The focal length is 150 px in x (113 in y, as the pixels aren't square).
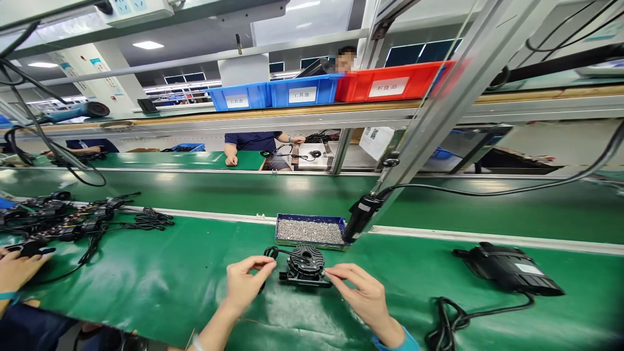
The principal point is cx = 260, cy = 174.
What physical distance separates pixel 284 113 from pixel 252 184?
0.662 m

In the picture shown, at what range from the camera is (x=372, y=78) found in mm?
254

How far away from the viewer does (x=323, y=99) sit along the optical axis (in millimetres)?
293

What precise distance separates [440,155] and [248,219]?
1335 millimetres

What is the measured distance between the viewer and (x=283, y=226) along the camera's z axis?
56.3 cm

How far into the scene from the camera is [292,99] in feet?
0.998

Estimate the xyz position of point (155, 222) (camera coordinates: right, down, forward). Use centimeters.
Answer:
(-45.2, 27.4, 65.5)

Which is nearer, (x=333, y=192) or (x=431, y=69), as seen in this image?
(x=431, y=69)

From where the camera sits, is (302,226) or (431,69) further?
(302,226)

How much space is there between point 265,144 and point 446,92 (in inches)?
47.82

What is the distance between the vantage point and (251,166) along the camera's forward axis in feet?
3.595

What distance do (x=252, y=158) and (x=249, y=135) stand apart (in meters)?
0.308

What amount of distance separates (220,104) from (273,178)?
648 mm

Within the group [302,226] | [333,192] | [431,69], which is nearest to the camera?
[431,69]

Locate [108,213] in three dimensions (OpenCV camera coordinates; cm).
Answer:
(-71.5, 24.3, 71.6)

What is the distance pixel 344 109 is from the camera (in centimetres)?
30.1

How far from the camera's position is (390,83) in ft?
0.836

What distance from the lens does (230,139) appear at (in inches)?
52.28

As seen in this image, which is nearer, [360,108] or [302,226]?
[360,108]

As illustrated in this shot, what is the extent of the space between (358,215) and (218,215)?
0.525m

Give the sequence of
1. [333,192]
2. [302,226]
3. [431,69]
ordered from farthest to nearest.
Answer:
[333,192]
[302,226]
[431,69]

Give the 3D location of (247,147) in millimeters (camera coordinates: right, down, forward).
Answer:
(-120, -343, 1433)

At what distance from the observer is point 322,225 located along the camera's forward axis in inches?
21.94
